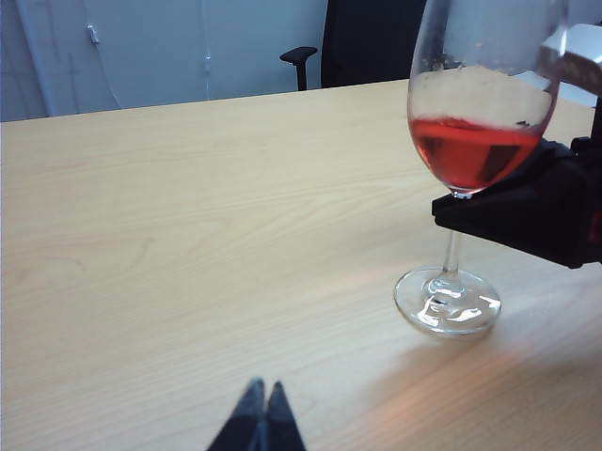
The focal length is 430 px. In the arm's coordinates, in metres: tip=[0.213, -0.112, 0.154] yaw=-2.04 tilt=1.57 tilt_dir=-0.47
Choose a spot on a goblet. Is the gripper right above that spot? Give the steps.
Goblet: pixel (469, 141)
Where the gripper would land: below the picture
Error right in the picture ≈ 0.092 m
Error up in the picture ≈ 0.154 m
Picture right, in the arm's axes = (cos(yaw), sin(yaw)) = (cos(-2.04), sin(-2.04)) = (-0.452, -0.892)
Picture up, in the arm's axes = (-sin(yaw), cos(yaw)) = (0.892, -0.452)
Move = error right × picture right + error up × picture up = 0.092 × (-0.452, -0.892) + 0.154 × (0.892, -0.452) = (0.096, -0.152) m
Goal = tip + move = (0.213, -0.112) + (0.096, -0.152) = (0.309, -0.264) m
Length of the move = √(0.096² + (-0.152)²) = 0.180 m
Lined up (within 0.02 m)? 0.180 ≥ 0.02, so no
